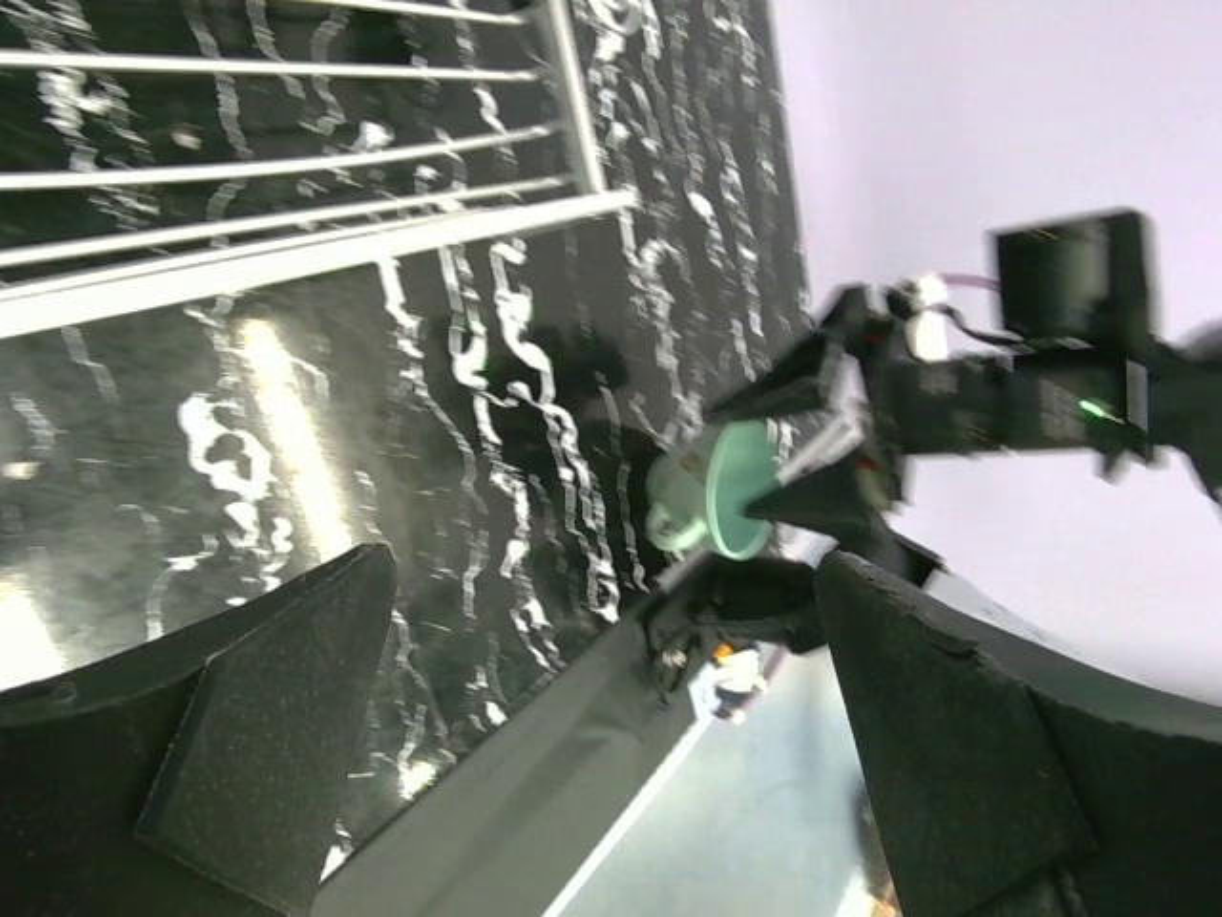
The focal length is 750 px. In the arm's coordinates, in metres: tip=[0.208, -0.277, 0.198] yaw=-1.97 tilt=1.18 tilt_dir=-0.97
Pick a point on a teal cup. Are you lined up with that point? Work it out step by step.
Teal cup: pixel (701, 486)
Going straight down, the gripper lands at: (178, 522)
Gap right in the picture ≈ 0.271 m
Gap up in the picture ≈ 0.016 m
Picture right, in the arm's axes = (cos(yaw), sin(yaw)) = (cos(-1.97), sin(-1.97)) = (-0.389, -0.921)
Picture up, in the arm's axes = (-sin(yaw), cos(yaw)) = (0.921, -0.389)
Move = gap right × picture right + gap up × picture up = 0.271 × (-0.389, -0.921) + 0.016 × (0.921, -0.389) = (-0.091, -0.256) m
Goal = tip + move = (0.208, -0.277) + (-0.091, -0.256) = (0.117, -0.533) m
Distance to move = √((-0.091)² + (-0.256)²) = 0.272 m
Lined up (within 0.02 m)? 0.272 ≥ 0.02, so no
